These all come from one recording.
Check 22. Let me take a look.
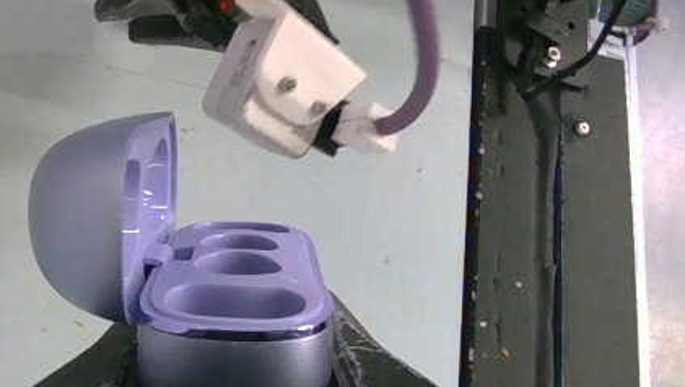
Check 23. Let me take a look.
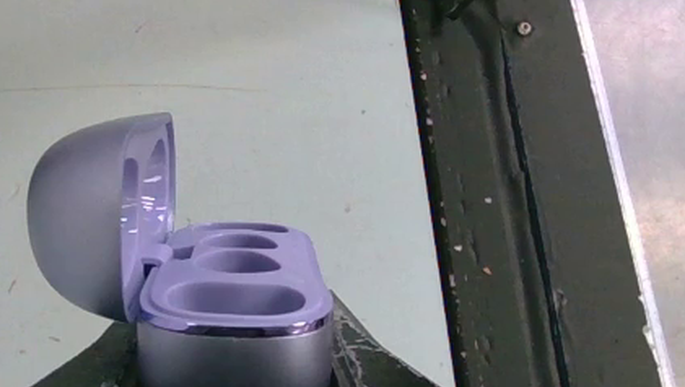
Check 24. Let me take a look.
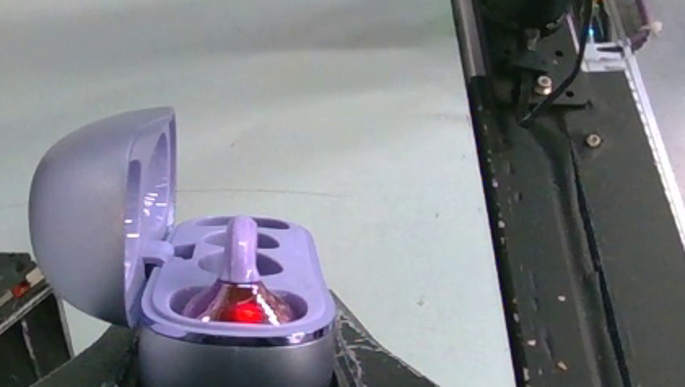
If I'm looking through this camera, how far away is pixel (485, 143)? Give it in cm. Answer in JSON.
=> {"result_cm": 51.9}
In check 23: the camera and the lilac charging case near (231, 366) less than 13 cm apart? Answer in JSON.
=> {"result": true}
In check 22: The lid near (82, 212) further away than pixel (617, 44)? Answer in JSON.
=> {"result": false}
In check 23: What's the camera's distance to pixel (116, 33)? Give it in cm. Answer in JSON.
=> {"result_cm": 42.5}
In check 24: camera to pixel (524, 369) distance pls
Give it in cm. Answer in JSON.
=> {"result_cm": 42.9}
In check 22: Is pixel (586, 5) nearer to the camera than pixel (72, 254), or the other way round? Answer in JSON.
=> {"result": "pixel (72, 254)"}
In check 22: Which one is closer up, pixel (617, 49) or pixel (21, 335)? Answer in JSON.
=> {"result": "pixel (21, 335)"}
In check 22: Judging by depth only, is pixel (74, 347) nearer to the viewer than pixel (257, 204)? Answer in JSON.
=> {"result": true}
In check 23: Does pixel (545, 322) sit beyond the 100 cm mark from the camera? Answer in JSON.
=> {"result": false}
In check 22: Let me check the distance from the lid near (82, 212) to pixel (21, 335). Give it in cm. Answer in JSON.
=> {"result_cm": 28.7}
